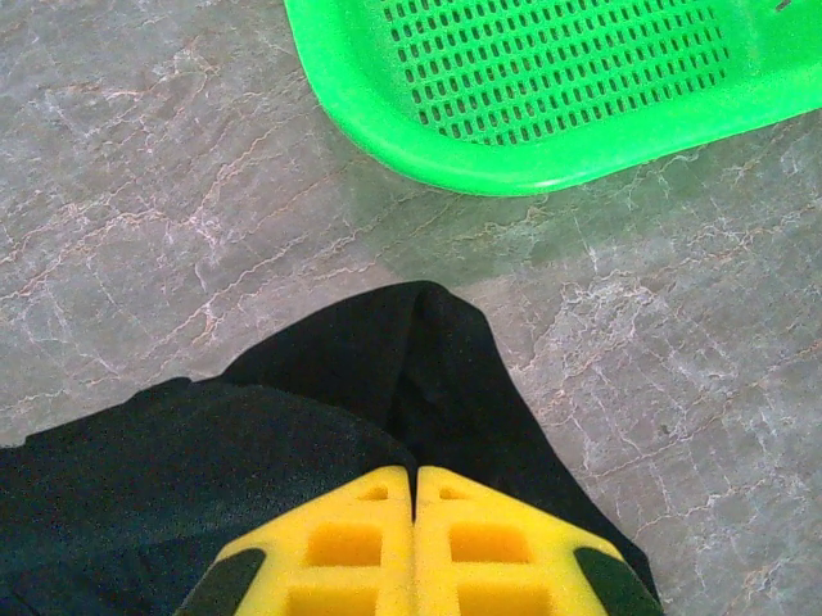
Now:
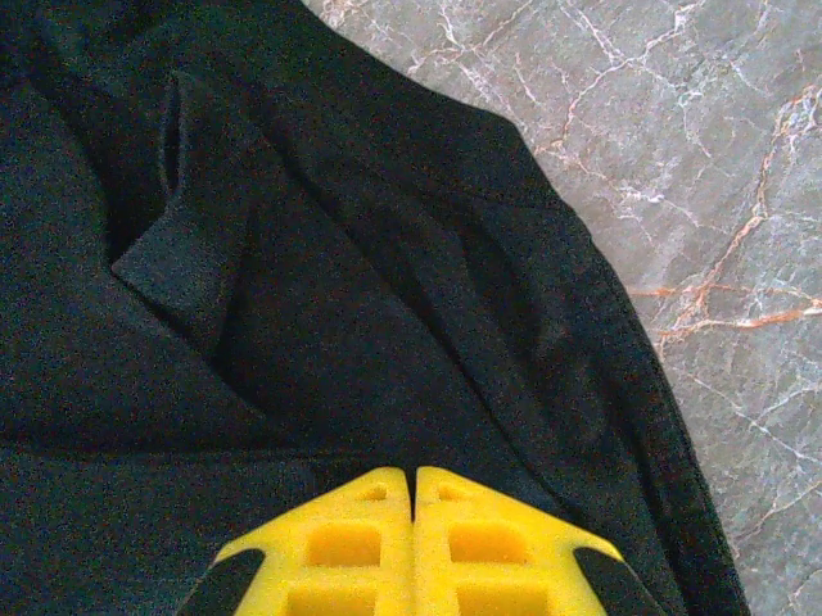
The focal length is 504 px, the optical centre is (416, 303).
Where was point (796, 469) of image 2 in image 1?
out of view
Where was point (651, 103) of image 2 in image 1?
[682, 543]
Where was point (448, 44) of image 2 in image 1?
[583, 468]
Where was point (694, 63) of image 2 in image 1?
[711, 529]
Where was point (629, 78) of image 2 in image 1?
[674, 525]
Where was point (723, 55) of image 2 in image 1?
[727, 530]
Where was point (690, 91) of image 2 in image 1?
[704, 544]
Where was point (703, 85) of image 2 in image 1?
[712, 543]
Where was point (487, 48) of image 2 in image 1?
[603, 478]
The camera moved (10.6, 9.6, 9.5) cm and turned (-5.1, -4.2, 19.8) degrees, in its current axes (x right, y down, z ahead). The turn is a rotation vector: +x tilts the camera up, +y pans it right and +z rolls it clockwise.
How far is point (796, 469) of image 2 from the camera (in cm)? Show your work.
In image 1: out of view, so can't triangulate
Depth ≈ 13.2 cm
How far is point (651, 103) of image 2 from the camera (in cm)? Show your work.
In image 1: (682, 543)
Lens distortion: small
Without the rotation = (682, 543) rotated by (5.1, 4.2, -19.8) degrees = (782, 390)
Shift in y = 390 − 103 = 287 px
Pixels from centre = 390 − 303 = 87 px
Depth = (focal length × move down − pixels from centre × move ahead) / shift = (504 × 9.6 − 87 × 9.5) / 287 = (4838.4 − 826.5) / 287 = 4011.9 / 287 = 14.0 cm
